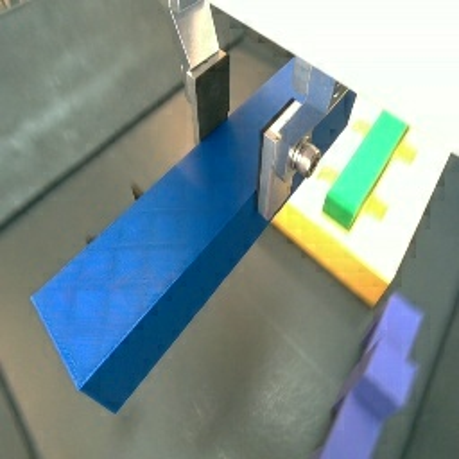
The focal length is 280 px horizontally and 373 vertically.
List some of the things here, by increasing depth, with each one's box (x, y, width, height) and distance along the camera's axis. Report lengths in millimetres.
1. purple plastic block: [351, 341, 67, 79], 220 mm
2. purple plastic block: [314, 393, 70, 66], 235 mm
3. purple plastic block: [362, 292, 61, 65], 276 mm
4. green rectangular block: [323, 111, 86, 119], 328 mm
5. yellow block: [273, 203, 116, 104], 375 mm

